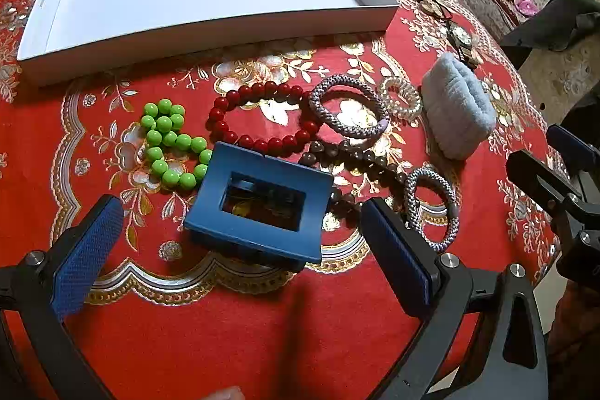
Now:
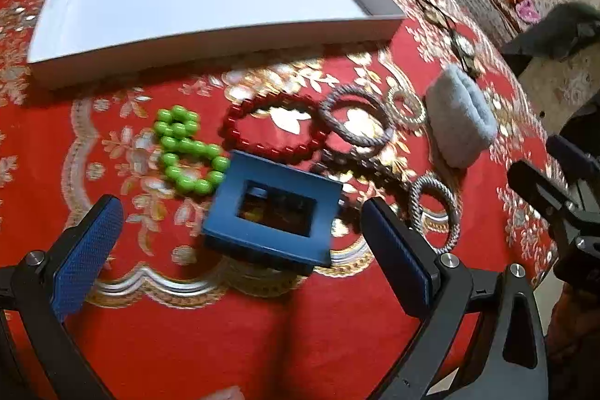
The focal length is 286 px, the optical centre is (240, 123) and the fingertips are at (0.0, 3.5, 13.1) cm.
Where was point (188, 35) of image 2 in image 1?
[176, 27]
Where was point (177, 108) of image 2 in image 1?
[164, 102]
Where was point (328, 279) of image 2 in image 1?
[319, 275]
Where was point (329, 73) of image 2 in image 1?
[320, 63]
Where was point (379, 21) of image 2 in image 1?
[372, 10]
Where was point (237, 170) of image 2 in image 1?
[224, 163]
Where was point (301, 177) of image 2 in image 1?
[291, 169]
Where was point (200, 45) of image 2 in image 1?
[188, 38]
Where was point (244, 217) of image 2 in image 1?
[231, 212]
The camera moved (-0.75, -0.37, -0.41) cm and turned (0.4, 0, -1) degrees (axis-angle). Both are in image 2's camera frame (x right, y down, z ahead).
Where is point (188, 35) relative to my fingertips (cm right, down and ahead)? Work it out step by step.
Match in image 1: (176, 27)
Lens distortion: too large to triangulate
Depth ≈ 19.0 cm
Right of the camera ≈ -3.6 cm
Down from the camera ≈ -6.1 cm
From the fingertips = (right, down, depth) − fingertips = (-3.6, -6.1, 19.0) − (0.0, 3.5, 13.1) = (-3.6, -9.6, 5.9) cm
Between the fingers? no
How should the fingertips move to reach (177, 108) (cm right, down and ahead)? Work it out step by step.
Match in image 1: (164, 102)
Lens distortion: small
With the camera's turn undone = (164, 102) rotated by (-0.4, 0, 1) degrees = (164, 103)
Shift in x = 164 − 177 = -13 px
Pixels from centre = 164 − 240 = -76 px
Depth = (focal length × move right − pixels from centre × move ahead) ÷ shift = (286 × (-0.75) − (-76) × (-0.41)) ÷ (-13) = (-214.5 − 31.16) ÷ (-13) = -245.66 ÷ (-13) = 18.9 cm
Right of the camera = (x − centre x) × depth ÷ focal length = (177 − 240) × 18.9 ÷ 286 = -4.2 cm
Down from the camera = (y − centre y) × depth ÷ focal length = (108 − 123) × 18.9 ÷ 286 = -1.0 cm
From the fingertips = (right, down, depth) − fingertips = (-4.2, -1.0, 18.9) − (0.0, 3.5, 13.1) = (-4.2, -4.5, 5.8) cm
Between the fingers? no
